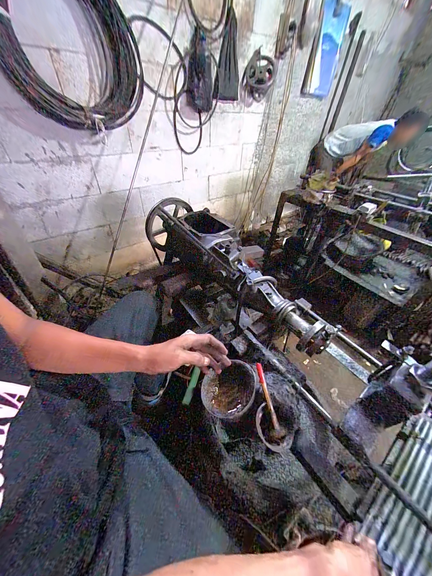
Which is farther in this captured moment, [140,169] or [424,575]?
[140,169]

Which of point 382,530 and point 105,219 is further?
point 105,219

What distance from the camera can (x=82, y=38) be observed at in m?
0.962

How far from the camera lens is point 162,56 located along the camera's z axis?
3.894 feet

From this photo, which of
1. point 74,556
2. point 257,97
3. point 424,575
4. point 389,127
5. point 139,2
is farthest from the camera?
point 389,127

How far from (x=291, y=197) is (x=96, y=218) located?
133.3 cm

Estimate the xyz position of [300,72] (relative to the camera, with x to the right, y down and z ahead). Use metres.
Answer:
(0.626, -1.597, 1.525)

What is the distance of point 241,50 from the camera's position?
1.336 meters

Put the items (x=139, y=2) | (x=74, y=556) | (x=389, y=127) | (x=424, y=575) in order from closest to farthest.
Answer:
(x=74, y=556) → (x=424, y=575) → (x=139, y=2) → (x=389, y=127)

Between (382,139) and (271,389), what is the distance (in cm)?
241.1

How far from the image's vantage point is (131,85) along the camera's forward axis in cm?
107.8

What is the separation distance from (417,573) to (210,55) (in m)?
2.183

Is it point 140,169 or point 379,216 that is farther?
point 140,169

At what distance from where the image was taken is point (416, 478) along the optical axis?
0.401 m

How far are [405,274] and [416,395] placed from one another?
1452 mm

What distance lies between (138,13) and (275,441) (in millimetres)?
2014

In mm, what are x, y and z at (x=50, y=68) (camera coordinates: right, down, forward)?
(-780, -1037, 973)

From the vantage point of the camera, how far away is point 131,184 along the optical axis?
1.381m

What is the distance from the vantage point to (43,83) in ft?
3.033

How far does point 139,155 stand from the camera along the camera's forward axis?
4.335ft

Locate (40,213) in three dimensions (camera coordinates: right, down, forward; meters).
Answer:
(-1.020, -0.434, 1.200)

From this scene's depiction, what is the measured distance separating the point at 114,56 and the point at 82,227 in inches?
35.12

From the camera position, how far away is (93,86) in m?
1.090
